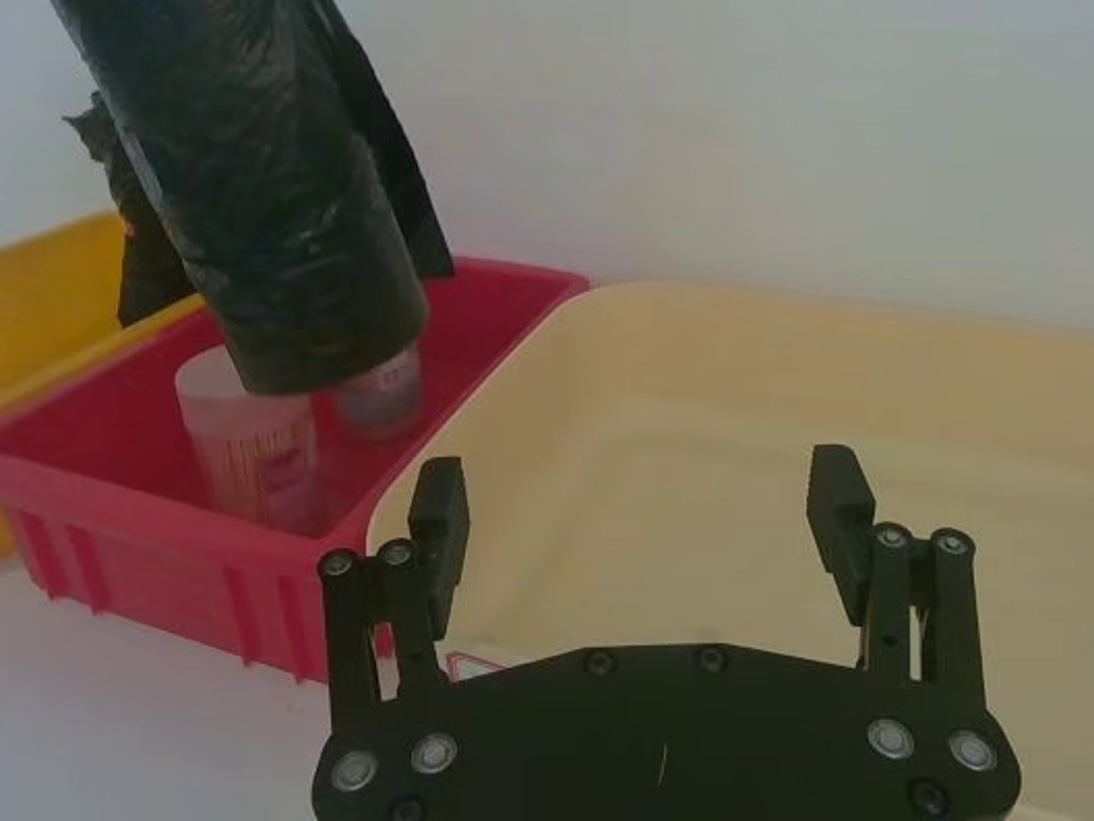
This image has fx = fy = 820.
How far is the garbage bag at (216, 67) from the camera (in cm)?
16.3
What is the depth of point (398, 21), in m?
0.439
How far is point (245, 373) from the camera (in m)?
0.188
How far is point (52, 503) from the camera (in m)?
0.281
